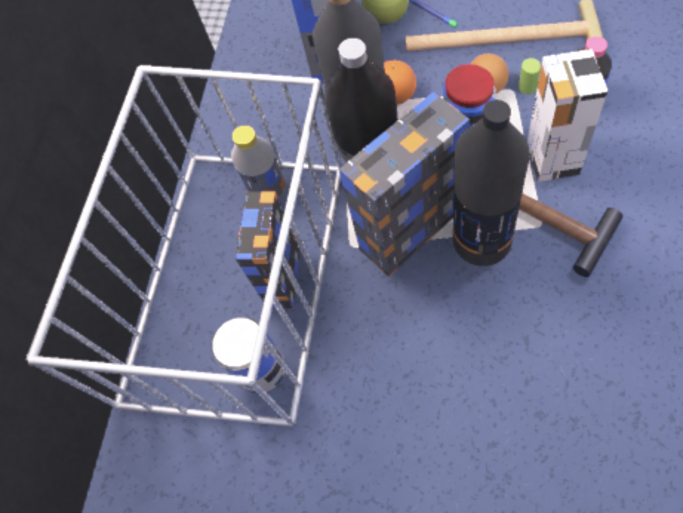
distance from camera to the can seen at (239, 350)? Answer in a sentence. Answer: The can seen at (239, 350) is at a depth of 836mm.
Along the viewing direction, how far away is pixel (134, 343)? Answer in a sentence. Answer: The estimated depth of pixel (134, 343) from the camera is 981mm.
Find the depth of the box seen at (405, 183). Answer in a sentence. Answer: The depth of the box seen at (405, 183) is 803mm.
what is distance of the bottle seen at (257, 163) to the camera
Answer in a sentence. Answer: Relative to the camera, the bottle seen at (257, 163) sits at a depth of 962mm.
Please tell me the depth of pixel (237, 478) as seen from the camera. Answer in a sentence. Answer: The depth of pixel (237, 478) is 896mm.
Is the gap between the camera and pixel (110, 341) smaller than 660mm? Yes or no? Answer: No
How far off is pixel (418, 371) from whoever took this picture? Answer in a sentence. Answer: The estimated depth of pixel (418, 371) from the camera is 918mm.
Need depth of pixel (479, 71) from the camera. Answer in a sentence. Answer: Relative to the camera, pixel (479, 71) sits at a depth of 931mm.
